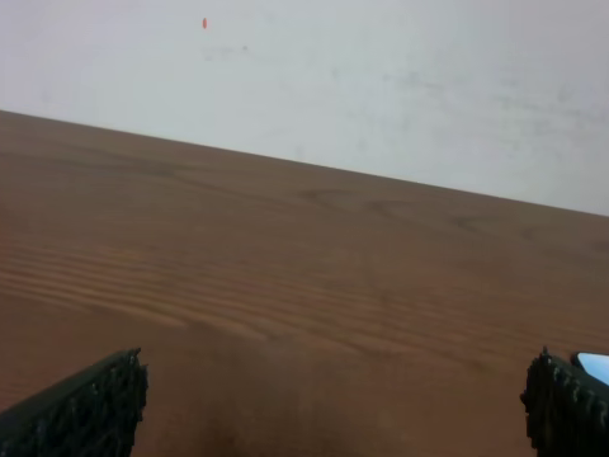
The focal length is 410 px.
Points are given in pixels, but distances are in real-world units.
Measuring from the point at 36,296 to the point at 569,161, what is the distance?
0.663 m

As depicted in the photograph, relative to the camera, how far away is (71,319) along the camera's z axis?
323 mm

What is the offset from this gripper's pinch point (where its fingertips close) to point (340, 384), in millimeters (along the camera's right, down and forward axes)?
(19, 79, 201)

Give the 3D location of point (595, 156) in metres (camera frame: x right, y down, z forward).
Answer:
(0.427, -0.105, 0.567)

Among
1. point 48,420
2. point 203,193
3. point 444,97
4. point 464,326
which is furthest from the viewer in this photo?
point 444,97

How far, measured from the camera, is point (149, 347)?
308 mm

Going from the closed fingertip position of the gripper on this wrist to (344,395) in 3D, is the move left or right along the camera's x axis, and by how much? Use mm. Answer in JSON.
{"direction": "right", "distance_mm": 21}

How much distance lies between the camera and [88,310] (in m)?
0.332

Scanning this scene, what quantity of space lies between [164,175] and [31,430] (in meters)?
0.497

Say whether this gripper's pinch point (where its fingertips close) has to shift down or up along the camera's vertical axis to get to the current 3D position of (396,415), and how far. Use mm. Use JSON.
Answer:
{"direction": "down", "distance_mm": 95}

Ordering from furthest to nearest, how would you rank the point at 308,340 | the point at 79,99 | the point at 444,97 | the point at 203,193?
the point at 79,99 → the point at 444,97 → the point at 203,193 → the point at 308,340

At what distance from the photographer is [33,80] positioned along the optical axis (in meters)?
0.619

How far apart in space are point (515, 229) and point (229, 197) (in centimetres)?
37.5

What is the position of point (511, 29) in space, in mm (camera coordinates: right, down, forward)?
(264, -253, 501)

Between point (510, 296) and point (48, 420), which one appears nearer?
point (48, 420)

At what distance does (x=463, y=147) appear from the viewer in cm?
58.5

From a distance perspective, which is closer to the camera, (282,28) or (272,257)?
(272,257)

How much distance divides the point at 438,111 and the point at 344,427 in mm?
447

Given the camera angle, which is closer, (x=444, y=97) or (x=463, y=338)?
(x=463, y=338)

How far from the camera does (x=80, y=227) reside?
0.421m

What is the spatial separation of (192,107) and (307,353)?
42.9 cm

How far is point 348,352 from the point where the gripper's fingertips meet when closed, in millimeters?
238

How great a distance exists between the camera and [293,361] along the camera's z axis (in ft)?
1.018

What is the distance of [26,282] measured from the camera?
1.151ft

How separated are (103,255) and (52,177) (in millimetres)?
175

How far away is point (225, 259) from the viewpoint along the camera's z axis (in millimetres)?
405

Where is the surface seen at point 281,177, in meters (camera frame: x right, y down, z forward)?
(-0.031, -0.071, 0.574)
